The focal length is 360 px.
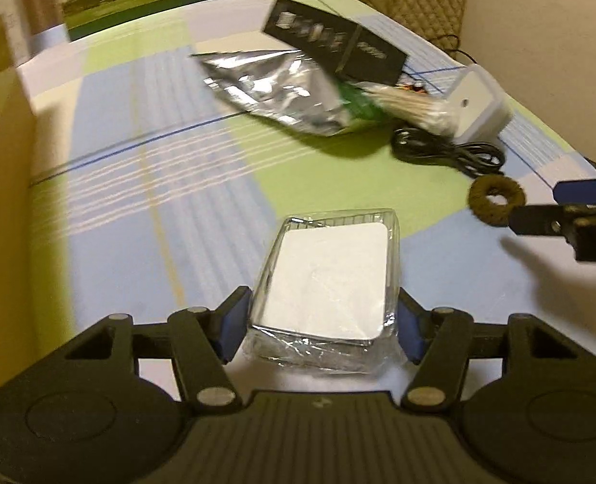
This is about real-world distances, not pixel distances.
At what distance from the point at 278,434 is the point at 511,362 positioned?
53 mm

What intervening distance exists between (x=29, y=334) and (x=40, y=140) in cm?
21.3

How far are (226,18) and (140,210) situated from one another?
362 millimetres

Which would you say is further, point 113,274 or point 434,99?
point 434,99

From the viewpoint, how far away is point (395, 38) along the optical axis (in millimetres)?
415

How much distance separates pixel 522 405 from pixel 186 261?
195mm

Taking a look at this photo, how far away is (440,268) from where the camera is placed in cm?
21.2

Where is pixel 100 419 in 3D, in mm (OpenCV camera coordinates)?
(-36, 33, 52)

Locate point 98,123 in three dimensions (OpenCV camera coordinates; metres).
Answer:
(-0.193, -0.108, 0.293)

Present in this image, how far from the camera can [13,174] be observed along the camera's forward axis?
210mm

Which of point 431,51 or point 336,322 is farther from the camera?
point 431,51

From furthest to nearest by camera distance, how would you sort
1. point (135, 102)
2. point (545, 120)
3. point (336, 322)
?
point (545, 120) → point (135, 102) → point (336, 322)

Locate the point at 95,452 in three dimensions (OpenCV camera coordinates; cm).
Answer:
(-3.3, 3.5, 4.4)

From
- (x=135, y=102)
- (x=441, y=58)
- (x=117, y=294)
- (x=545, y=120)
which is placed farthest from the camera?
(x=545, y=120)

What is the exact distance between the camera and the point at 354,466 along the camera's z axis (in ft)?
0.154

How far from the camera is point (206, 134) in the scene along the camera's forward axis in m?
0.284

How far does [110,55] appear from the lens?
0.378 metres

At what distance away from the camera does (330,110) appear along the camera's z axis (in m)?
0.250

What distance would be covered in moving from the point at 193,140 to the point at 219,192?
0.065 m

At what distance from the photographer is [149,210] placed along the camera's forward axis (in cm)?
23.6

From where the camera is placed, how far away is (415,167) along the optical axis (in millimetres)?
266

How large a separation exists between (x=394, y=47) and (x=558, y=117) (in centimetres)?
68.9

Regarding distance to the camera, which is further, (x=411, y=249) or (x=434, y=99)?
(x=434, y=99)
